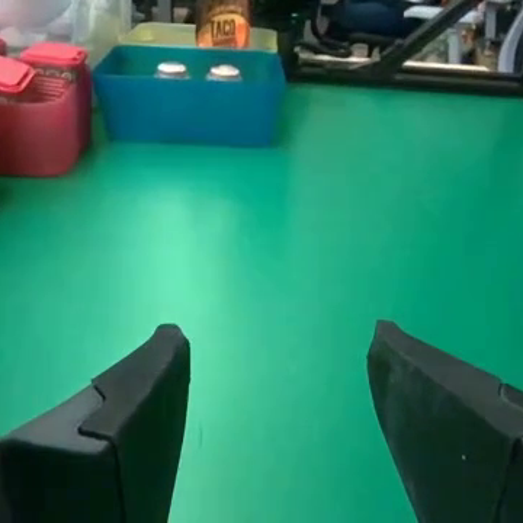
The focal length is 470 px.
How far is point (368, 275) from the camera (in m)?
0.37
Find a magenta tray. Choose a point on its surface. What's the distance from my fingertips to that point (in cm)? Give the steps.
Where the fingertips would meet: pixel (277, 350), depth ≈ 11.0 cm
Magenta tray: pixel (34, 131), depth ≈ 43.4 cm
Forward = object depth − fingertip depth = 43.4 − 11.0 = 32.4 cm
Right of the fingertips ≈ -19.4 cm
Down from the fingertips ≈ -14.5 cm
Distance = √(forward² + right² + down²) = √(32.4² + (-19.4)² + (-14.5)²) = 40.5 cm
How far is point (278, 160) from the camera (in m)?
0.52
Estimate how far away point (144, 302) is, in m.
0.33
